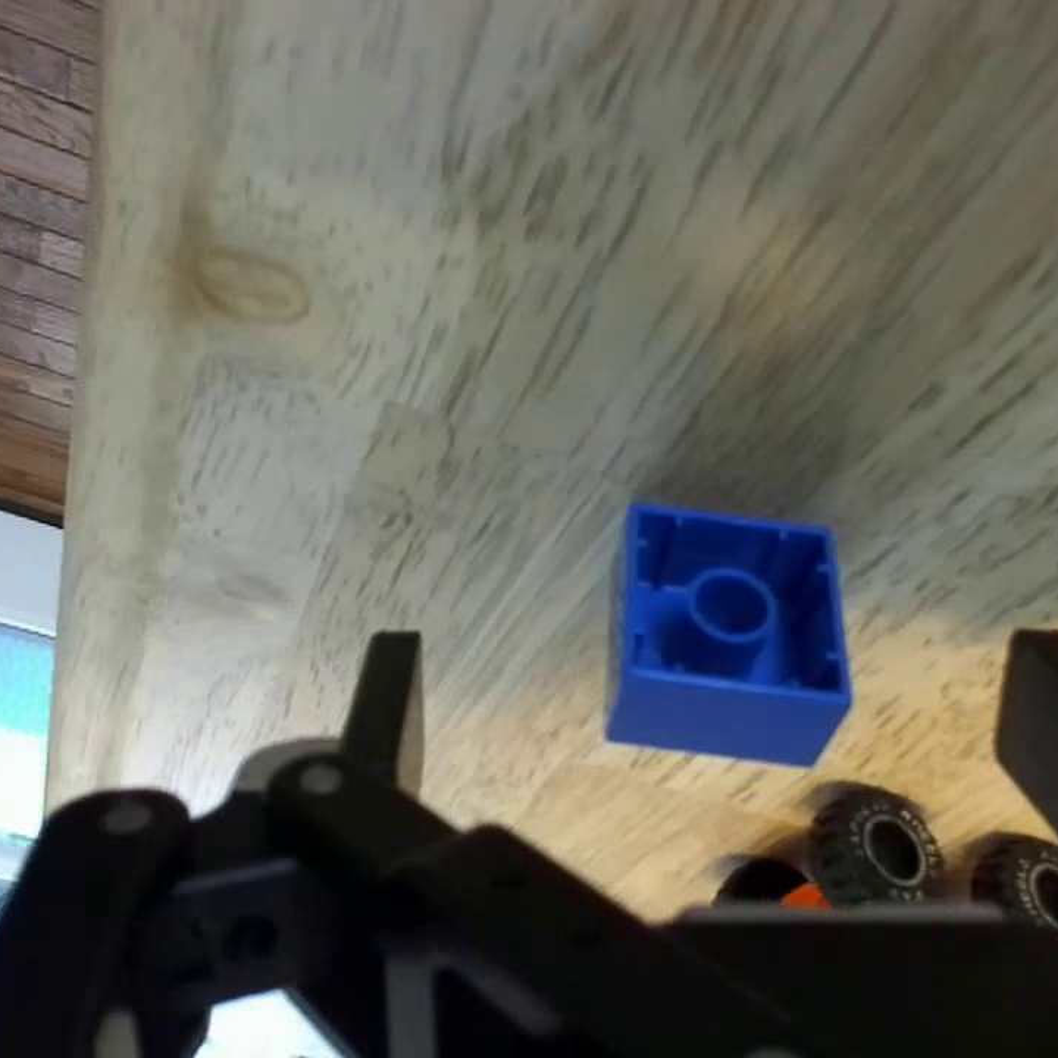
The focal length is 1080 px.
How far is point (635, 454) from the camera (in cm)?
15.8
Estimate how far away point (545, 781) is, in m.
0.241
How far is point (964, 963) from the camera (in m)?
0.090
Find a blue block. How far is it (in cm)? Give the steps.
Pixel: (729, 719)
Edges: (720, 756), (750, 518)
Size in the image = √((750 − 720)² + (756 − 518)²) = 240 px
Physical size ≈ 3.5 cm
Depth = focal length × physical size ÷ size in the image = 1080 × 3.5 ÷ 240 = 15.8 cm
